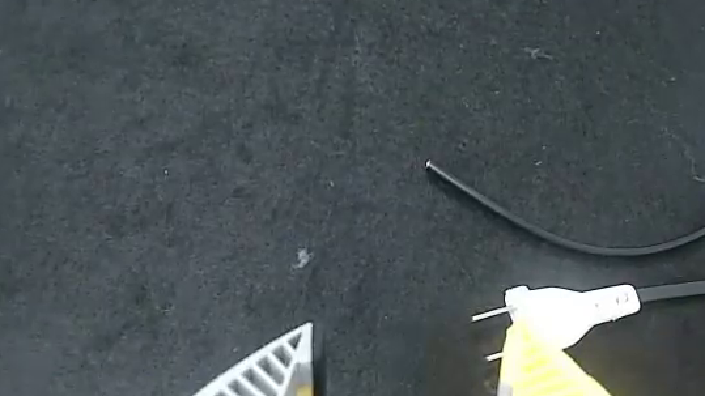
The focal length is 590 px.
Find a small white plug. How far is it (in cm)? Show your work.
Position in the image: (560, 315)
Opposite edges: (512, 317), (623, 316)
Apparent size = √((623 - 512)² + (317 - 316)²) = 111 px
Real size ≈ 3.6 cm
Depth = focal length · real size / apparent size = 590 · 3.6 / 111 = 19.1 cm
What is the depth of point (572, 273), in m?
0.193
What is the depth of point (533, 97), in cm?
21.1
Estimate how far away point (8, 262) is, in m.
0.193
